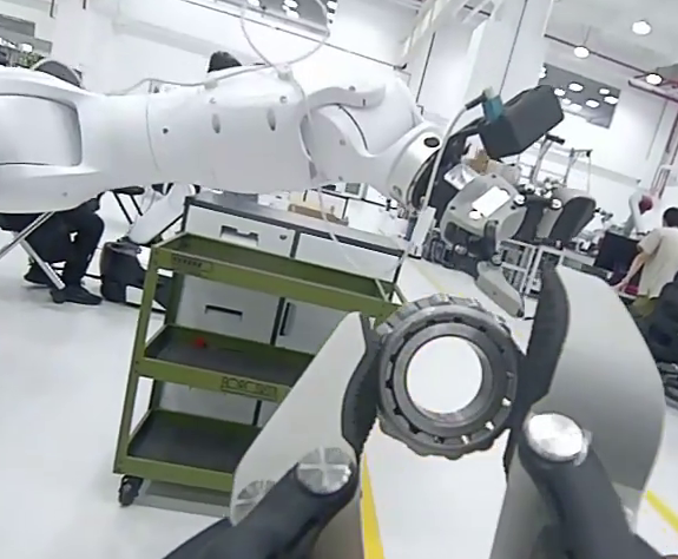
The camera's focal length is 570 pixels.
quick check: point [44, 197] or point [184, 50] closer to cam? Answer in a sentence.
Answer:
Point [44, 197] is closer.
Say which is more distant from the camera: point [403, 112] or point [117, 465]. Answer in a sentence.
Answer:
Point [117, 465], it's more distant.
How far does the camera sit from point [19, 426], in feet? No need to be exact. Tell me briefly.
Answer:
Approximately 6 feet.
Checking: how far is point [44, 197] from point [117, 465], in feet? No need to be exact. Tell me briefly.
Answer:
Approximately 4 feet.
Determine whether point [302, 520] is positioned at a distance of less than 0.1 feet from the camera.
Answer:
nope
